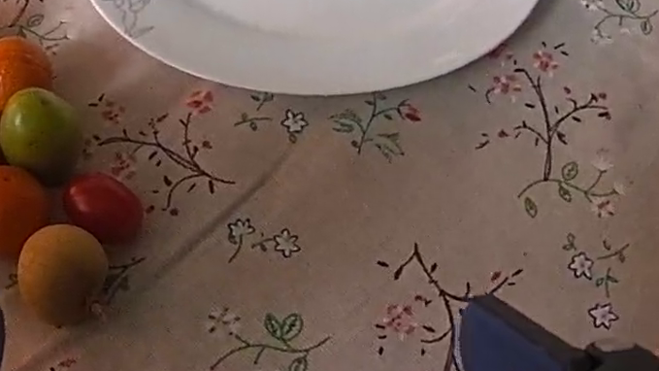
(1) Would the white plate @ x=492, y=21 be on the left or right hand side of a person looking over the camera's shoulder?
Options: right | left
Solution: right
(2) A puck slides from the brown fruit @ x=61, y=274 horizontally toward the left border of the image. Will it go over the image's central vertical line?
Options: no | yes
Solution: no
